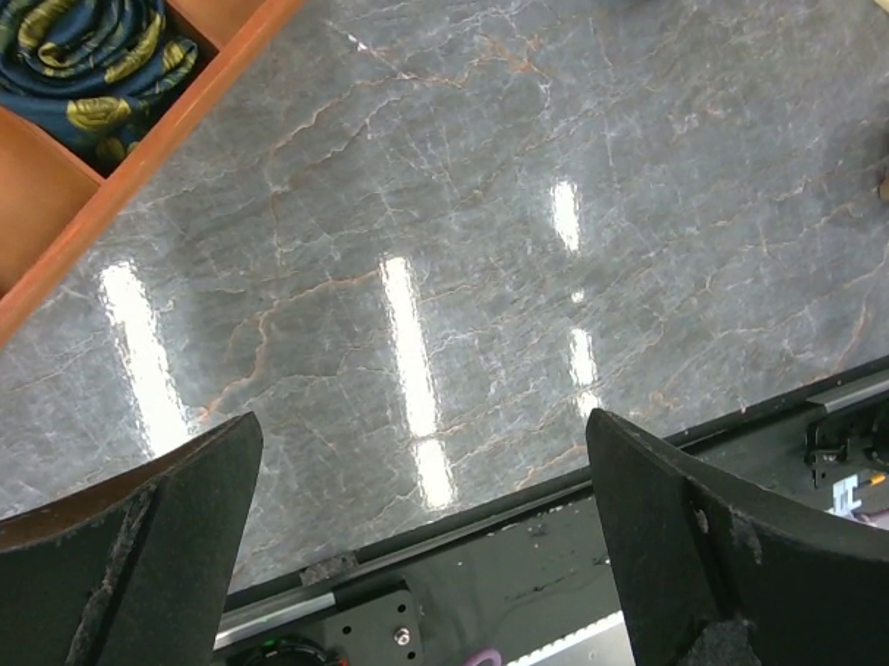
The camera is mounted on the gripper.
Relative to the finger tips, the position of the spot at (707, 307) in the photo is higher.
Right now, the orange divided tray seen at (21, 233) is 10 inches from the gripper tips.
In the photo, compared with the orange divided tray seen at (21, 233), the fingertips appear lower.
